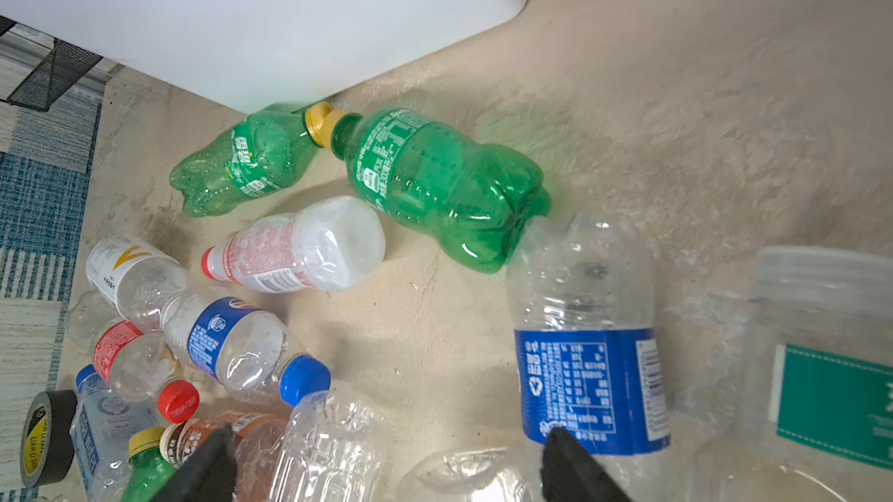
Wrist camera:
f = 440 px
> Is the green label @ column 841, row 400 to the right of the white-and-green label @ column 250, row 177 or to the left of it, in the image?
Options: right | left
right
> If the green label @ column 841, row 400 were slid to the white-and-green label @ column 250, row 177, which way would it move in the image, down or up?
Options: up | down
up
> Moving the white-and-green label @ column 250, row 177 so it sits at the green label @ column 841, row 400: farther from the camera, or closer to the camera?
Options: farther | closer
closer
